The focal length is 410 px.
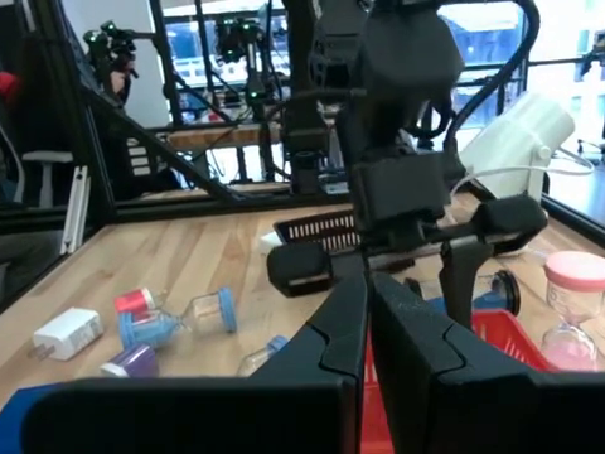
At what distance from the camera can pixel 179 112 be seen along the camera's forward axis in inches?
81.86

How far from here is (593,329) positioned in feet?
1.147

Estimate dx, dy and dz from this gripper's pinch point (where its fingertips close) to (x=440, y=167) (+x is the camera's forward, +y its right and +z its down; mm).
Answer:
(128, 62, -53)

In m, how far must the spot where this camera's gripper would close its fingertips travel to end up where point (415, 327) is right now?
0.035

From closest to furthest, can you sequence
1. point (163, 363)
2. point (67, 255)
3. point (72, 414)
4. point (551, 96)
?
point (72, 414) < point (163, 363) < point (551, 96) < point (67, 255)

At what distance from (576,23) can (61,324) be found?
453.6 centimetres

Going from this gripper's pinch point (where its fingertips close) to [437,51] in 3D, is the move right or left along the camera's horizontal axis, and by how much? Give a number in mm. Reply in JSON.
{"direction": "right", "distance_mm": 62}

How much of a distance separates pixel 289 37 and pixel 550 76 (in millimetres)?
4151

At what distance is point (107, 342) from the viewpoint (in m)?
0.418

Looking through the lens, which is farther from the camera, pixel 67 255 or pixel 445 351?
pixel 67 255

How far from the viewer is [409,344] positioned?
7.0 centimetres

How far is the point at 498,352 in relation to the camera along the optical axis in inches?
2.48

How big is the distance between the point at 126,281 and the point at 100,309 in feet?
0.205

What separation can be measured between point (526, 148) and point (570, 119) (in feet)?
0.279

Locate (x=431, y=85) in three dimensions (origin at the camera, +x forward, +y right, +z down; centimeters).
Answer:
(23.6, 7.6, -8.4)

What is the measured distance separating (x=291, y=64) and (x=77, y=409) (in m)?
0.593

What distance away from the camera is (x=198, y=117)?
201.1cm

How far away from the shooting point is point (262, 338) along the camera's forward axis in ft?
1.303

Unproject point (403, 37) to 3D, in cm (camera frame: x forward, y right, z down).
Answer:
(24.0, 6.1, -11.4)

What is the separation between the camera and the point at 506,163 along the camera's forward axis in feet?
1.714

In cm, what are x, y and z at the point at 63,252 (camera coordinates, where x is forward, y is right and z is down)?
(64.8, -36.0, 3.9)

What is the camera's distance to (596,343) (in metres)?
0.334

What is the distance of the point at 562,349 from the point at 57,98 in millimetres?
757

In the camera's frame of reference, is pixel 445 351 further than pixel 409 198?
No

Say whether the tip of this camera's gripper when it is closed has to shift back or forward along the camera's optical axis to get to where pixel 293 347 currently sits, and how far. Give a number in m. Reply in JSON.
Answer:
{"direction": "back", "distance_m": 0.041}

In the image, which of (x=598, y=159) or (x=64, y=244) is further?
(x=598, y=159)

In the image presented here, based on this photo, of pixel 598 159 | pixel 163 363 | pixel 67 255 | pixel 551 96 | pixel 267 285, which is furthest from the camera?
pixel 598 159
